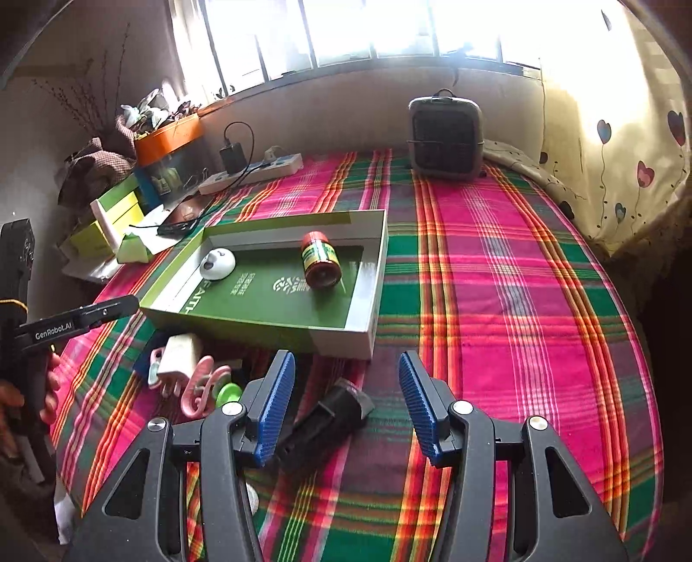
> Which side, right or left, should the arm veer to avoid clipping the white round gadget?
right
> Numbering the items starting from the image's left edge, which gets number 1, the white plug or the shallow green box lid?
the white plug
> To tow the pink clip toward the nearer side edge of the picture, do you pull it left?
yes
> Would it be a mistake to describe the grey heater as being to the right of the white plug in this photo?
no
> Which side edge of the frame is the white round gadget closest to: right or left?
left
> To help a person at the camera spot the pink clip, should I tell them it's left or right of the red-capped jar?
left
